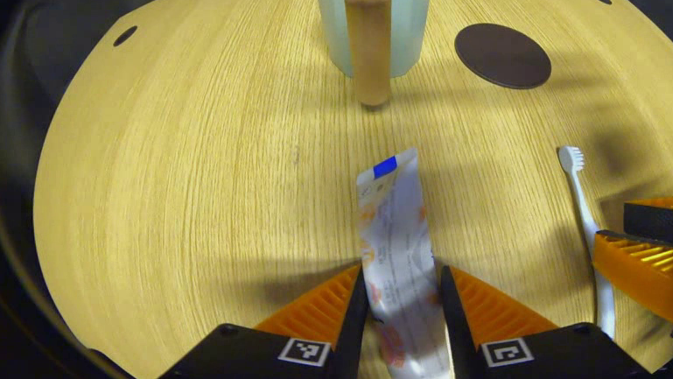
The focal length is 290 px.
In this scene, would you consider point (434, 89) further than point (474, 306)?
Yes

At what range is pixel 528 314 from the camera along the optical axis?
7.7 cm

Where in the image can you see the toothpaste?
(397, 256)

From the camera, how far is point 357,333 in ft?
0.31

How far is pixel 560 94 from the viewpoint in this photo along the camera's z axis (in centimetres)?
18.0

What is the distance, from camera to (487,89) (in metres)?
0.19

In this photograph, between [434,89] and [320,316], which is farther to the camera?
[434,89]

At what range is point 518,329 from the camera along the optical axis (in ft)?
0.23

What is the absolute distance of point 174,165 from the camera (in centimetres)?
22.4

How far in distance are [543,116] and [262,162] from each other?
232 millimetres

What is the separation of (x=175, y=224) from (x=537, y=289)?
0.28m

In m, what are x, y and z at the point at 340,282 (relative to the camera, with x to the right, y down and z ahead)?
(0.000, 0.052, 0.133)

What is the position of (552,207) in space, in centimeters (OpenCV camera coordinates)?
(15.1, 2.1, 15.7)

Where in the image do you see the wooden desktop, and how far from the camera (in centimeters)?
(189, 160), 22.2 centimeters

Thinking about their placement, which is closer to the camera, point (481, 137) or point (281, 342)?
point (281, 342)

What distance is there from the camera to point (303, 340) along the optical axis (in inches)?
3.04

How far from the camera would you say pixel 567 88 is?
0.18 m

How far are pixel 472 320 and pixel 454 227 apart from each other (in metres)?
0.09

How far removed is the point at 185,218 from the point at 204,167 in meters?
0.05
